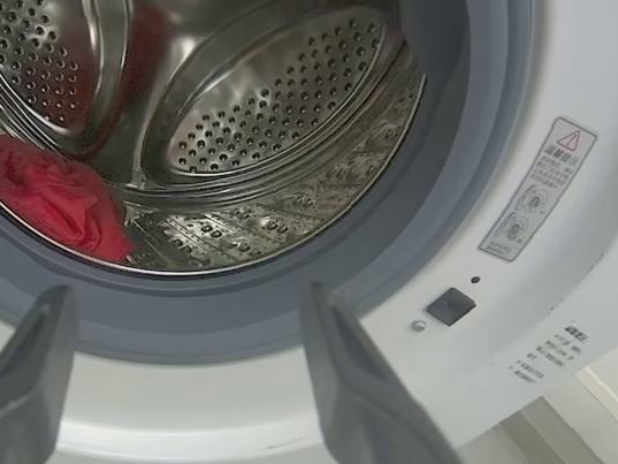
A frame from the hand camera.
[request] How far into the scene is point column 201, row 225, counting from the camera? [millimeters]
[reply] 679 mm.
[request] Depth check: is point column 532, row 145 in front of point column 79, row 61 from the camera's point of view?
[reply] yes
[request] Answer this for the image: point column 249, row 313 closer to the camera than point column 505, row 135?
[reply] no
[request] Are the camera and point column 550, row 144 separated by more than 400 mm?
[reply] no
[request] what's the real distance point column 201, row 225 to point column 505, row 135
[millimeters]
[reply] About 432 mm, straight-line.
